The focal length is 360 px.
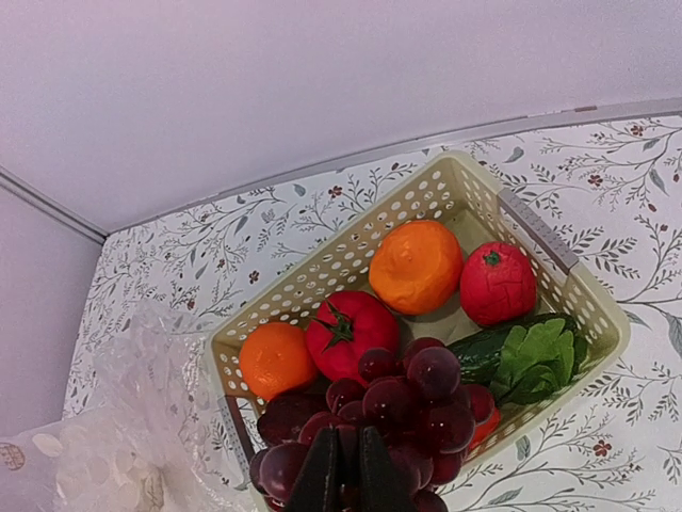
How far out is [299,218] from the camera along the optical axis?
45.2 centimetres

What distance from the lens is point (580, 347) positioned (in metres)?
0.224

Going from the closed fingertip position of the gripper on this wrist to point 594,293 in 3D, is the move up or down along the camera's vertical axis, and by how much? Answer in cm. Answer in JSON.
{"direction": "up", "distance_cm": 2.7}

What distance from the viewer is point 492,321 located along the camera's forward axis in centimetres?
25.9

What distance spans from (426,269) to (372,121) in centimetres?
22.4

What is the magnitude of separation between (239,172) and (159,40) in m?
0.242

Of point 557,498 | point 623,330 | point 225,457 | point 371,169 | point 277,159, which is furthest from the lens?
point 277,159

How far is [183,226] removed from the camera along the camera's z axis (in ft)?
1.868

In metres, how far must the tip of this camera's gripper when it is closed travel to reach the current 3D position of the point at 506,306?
0.193

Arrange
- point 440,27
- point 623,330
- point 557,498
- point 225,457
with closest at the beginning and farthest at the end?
point 623,330
point 557,498
point 440,27
point 225,457

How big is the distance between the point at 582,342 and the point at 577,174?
179 millimetres

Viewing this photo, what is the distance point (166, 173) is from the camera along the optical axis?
0.536m

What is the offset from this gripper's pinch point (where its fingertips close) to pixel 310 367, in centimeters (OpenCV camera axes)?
(-2.9, 4.6, 21.1)

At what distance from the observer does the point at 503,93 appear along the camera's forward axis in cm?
35.6

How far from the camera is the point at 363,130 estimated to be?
438 millimetres

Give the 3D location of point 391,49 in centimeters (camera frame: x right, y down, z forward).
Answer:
(5.0, -20.8, 32.8)

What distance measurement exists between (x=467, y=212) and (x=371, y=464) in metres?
0.310

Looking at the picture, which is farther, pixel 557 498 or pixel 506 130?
pixel 506 130

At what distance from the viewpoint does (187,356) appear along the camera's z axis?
443 mm

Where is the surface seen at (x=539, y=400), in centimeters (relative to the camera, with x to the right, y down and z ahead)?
(14.3, 10.6, 22.2)

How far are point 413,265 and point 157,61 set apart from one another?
0.362m

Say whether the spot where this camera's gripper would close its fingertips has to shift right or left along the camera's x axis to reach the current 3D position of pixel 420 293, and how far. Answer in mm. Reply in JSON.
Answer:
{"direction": "right", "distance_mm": 60}

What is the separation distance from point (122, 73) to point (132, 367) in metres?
0.423

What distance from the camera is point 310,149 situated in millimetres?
475

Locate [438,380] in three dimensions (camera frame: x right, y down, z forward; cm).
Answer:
(3.4, 4.5, 12.0)

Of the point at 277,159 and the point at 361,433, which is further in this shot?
the point at 277,159

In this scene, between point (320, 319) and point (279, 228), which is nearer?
point (320, 319)
